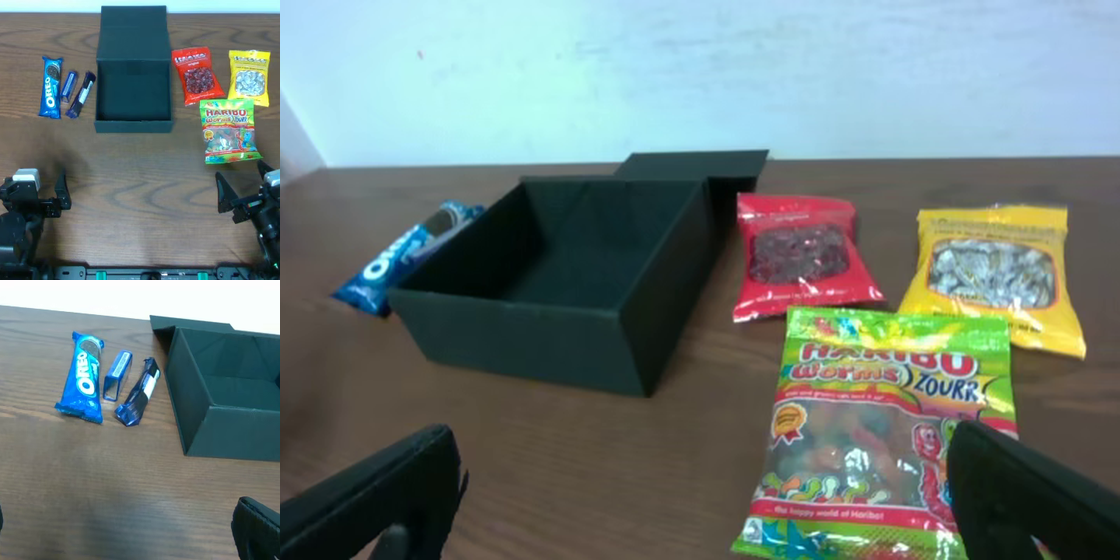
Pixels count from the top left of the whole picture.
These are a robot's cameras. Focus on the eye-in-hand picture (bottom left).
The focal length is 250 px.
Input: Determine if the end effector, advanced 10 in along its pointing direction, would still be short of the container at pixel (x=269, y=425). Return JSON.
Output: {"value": false}
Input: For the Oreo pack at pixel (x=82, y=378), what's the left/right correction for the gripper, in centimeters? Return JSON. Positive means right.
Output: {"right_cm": -4.3}
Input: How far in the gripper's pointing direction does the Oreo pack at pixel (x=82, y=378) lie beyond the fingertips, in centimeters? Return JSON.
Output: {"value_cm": 24.6}
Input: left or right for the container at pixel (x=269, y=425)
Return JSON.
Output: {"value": "right"}
